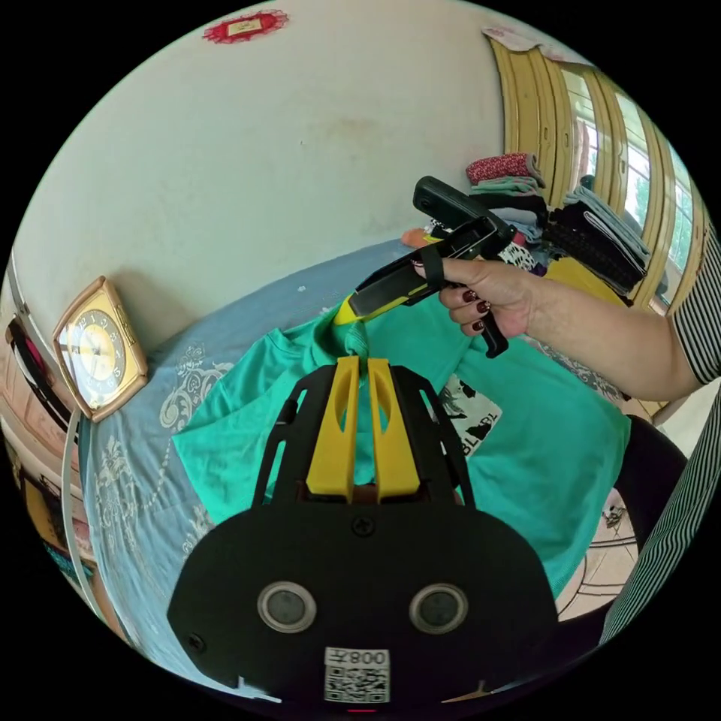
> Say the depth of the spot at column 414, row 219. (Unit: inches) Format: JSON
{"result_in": 37.7}
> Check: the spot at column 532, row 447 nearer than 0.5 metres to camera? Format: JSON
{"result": true}
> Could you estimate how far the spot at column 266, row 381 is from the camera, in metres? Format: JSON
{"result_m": 0.457}
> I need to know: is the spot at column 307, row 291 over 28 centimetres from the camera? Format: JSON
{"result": true}
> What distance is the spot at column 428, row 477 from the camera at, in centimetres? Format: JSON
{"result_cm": 6.4}
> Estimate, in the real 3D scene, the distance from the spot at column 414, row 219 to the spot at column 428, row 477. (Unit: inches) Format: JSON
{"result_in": 48.9}
